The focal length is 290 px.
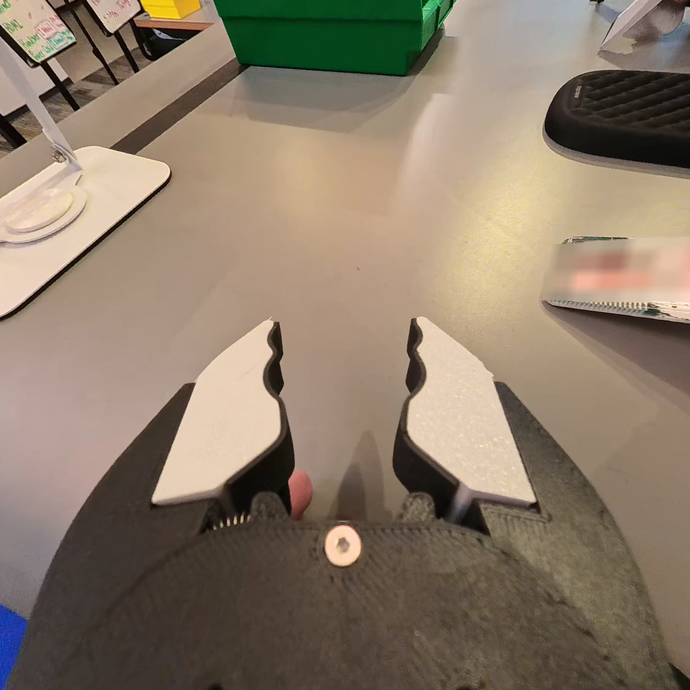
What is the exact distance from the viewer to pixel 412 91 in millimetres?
368

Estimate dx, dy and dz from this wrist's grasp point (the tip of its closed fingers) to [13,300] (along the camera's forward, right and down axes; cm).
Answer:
(10.8, -28.7, -2.7)

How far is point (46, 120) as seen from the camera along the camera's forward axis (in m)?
0.283

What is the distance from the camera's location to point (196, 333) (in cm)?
22.2

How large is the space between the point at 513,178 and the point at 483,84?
19.1cm

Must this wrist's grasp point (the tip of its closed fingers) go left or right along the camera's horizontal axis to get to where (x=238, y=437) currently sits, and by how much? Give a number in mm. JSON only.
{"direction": "left", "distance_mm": 27}

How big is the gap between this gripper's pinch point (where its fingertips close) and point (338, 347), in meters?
0.062

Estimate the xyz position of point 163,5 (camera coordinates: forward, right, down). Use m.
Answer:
(1.721, -1.078, -2.018)

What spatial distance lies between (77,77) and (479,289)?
5490 mm

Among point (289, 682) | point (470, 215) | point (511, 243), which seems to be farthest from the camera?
point (470, 215)

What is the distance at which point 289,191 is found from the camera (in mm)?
295

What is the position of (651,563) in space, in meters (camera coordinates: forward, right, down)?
(0.132, 0.140, 0.099)

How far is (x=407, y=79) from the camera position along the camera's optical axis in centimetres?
38.5

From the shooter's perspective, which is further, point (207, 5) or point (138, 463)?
point (207, 5)

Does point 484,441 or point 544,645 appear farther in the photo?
point 484,441

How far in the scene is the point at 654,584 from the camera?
12.8 cm

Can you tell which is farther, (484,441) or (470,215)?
(470,215)

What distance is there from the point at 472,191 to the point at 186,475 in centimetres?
30.6

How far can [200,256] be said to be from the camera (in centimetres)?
26.2

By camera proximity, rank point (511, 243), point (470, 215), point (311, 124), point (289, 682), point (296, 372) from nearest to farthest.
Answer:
point (289, 682) < point (296, 372) < point (511, 243) < point (470, 215) < point (311, 124)

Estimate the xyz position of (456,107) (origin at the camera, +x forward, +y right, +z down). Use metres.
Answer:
(0.339, 0.130, -0.279)

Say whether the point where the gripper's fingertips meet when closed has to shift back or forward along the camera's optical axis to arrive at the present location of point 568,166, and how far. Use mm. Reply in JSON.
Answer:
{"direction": "forward", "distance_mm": 127}

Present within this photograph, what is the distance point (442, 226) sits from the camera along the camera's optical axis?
9.83 inches

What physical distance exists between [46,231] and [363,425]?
1.184ft

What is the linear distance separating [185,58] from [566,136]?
61.2cm

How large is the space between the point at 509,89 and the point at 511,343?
353mm

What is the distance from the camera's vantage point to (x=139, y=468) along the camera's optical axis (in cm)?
6.5
